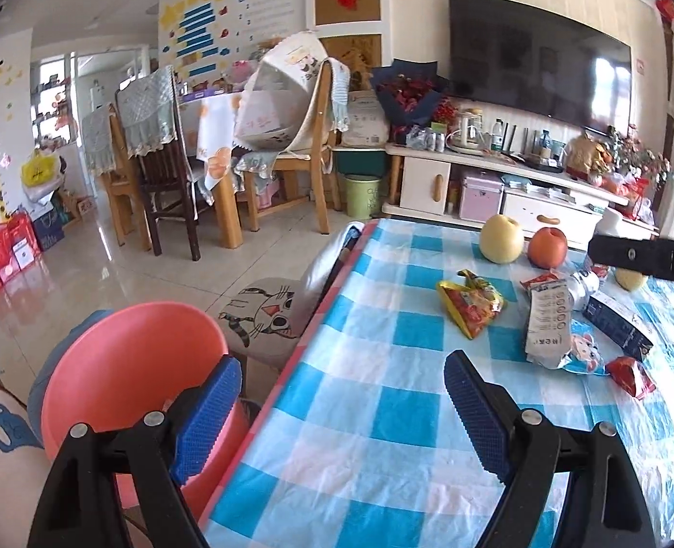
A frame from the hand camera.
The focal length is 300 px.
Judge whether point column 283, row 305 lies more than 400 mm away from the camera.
Yes

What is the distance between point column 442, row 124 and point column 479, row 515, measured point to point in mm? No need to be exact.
1651

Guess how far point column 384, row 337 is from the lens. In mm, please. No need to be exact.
311

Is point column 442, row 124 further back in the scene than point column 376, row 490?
Yes

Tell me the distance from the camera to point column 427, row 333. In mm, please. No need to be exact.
314

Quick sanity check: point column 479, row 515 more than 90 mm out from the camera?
Yes

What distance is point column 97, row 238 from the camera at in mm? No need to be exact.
1746

